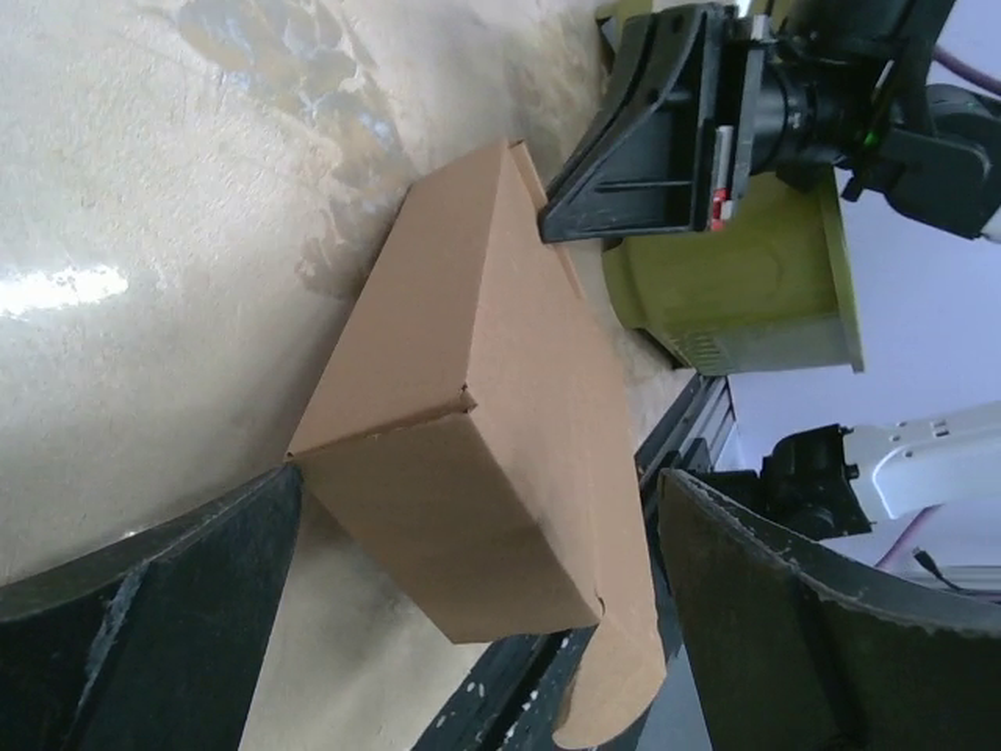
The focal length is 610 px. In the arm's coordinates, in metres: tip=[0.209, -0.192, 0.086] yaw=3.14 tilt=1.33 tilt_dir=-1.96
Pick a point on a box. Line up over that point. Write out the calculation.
Box: at (463, 441)
Going straight down, the gripper lands at: (476, 481)
Error right in the picture ≈ -0.015 m
Error up in the picture ≈ 0.007 m
Picture right, in the arm's axes = (cos(yaw), sin(yaw)) = (cos(3.14), sin(3.14)) = (-1.000, 0.002)
Picture up, in the arm's axes = (-sin(yaw), cos(yaw)) = (-0.002, -1.000)
Move = error right × picture right + error up × picture up = -0.015 × (-1.000, 0.002) + 0.007 × (-0.002, -1.000) = (0.015, -0.007) m
Target = tip + move = (0.209, -0.192) + (0.015, -0.007) = (0.224, -0.199) m
Length of the move = √(0.015² + (-0.007)²) = 0.017 m
Lined up before moving (within 0.02 m)? 0.017 < 0.02, so yes
